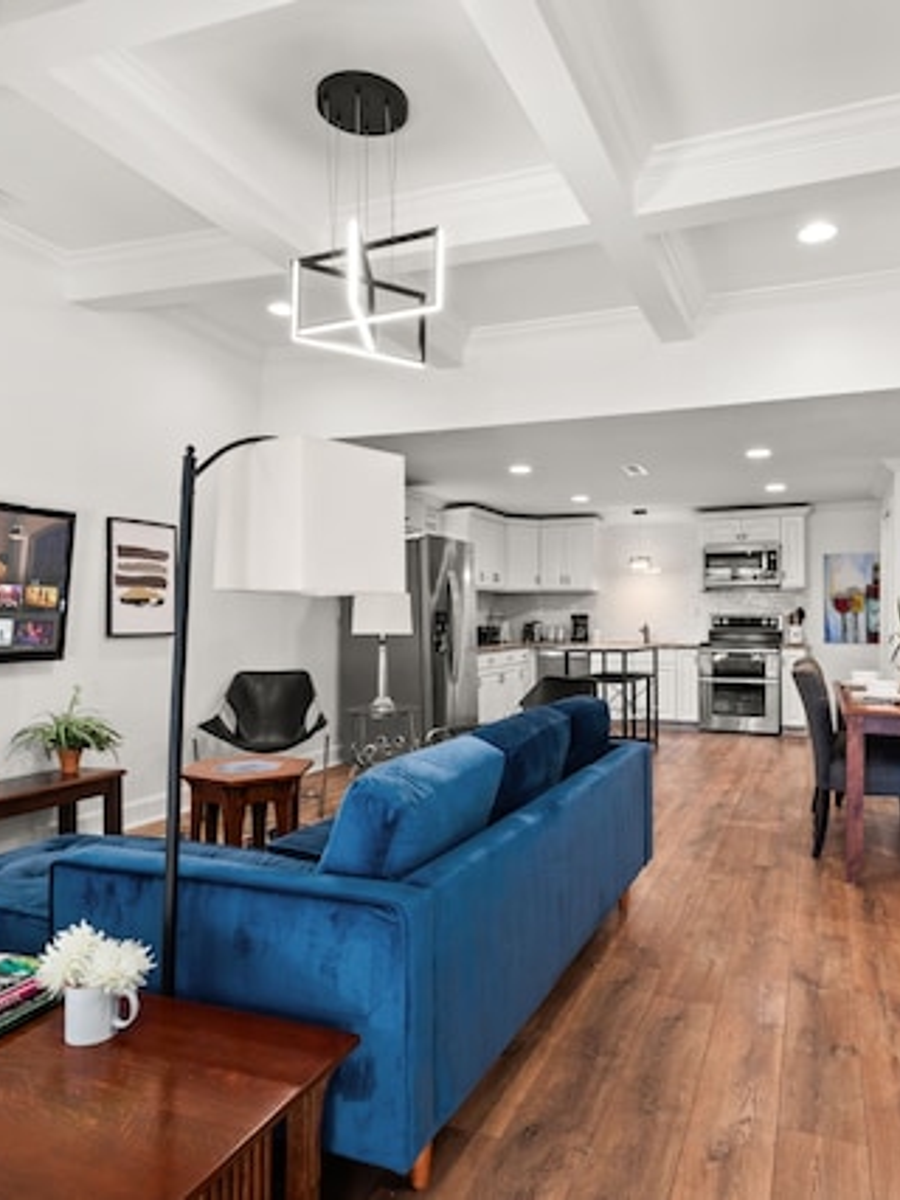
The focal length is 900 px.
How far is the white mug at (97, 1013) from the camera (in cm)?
147.3
